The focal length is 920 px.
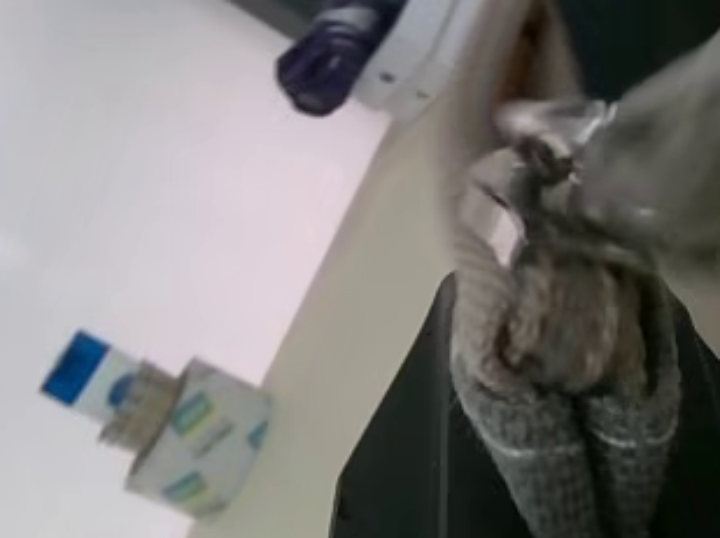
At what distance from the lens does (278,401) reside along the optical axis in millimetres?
604

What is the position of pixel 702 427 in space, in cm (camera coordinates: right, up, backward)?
(2.5, -1.2, -6.7)

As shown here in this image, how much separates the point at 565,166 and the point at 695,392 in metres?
0.020

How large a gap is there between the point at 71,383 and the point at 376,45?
0.286 metres

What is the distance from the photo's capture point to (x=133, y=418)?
58.3 cm

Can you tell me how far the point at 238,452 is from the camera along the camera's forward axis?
0.581 m

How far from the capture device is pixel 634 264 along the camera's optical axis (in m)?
0.061

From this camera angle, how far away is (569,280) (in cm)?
6.0

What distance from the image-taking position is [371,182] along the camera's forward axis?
68.2 centimetres

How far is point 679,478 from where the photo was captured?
2.51 inches

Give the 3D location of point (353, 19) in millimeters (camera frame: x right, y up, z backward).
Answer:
(-5, 165, -604)

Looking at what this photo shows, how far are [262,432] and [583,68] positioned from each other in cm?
53.4

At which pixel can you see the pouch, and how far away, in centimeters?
(581,338), 5.9 centimeters

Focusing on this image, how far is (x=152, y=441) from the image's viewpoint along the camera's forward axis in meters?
0.584
